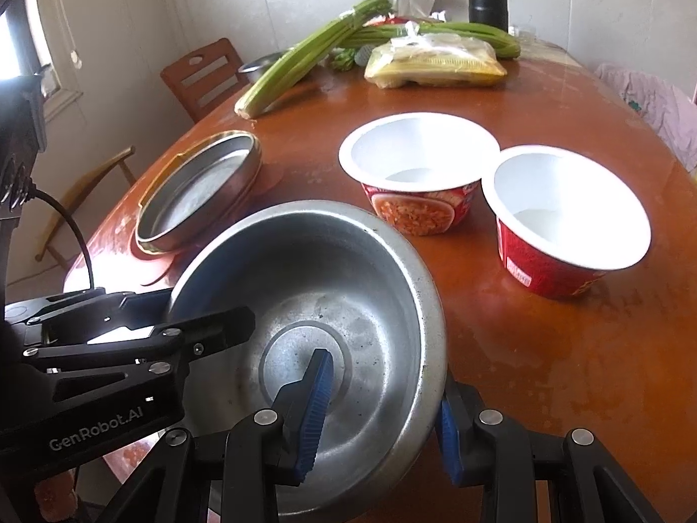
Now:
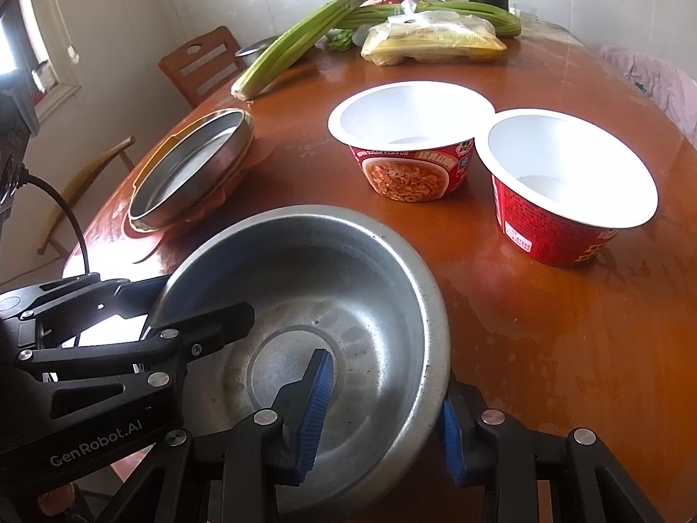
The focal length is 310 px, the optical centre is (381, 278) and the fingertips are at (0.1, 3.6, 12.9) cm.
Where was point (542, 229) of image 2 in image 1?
[541, 267]
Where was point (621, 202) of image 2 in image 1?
[615, 241]
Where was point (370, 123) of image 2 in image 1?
[378, 156]
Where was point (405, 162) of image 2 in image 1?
[414, 200]
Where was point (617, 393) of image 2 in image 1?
[607, 413]
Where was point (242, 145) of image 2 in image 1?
[252, 172]
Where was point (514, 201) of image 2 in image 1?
[517, 241]
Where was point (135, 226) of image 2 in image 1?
[142, 247]
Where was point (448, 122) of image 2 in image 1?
[453, 157]
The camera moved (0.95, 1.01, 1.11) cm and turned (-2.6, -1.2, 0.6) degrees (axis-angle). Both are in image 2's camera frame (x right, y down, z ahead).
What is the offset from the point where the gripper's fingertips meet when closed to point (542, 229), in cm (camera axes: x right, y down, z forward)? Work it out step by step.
In image 1: (541, 267)
Lens distortion: too large to triangulate
Depth by eye ≈ 13.4 cm
Right of the camera ≈ 7.8 cm
Down from the camera ≈ -2.4 cm
From the fingertips = (right, down, depth) − fingertips = (7.8, -2.4, 13.4) − (0.1, 3.6, 12.9) = (7.7, -6.0, 0.5) cm
Between the fingers? no
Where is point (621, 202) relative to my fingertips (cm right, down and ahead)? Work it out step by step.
In image 1: (615, 241)
Lens distortion: too large to triangulate
Depth by eye ≈ 13.7 cm
Right of the camera ≈ 14.1 cm
Down from the camera ≈ -4.4 cm
From the fingertips = (right, down, depth) − fingertips = (14.1, -4.4, 13.7) − (0.1, 3.6, 12.9) = (14.0, -8.0, 0.8) cm
Between the fingers? no
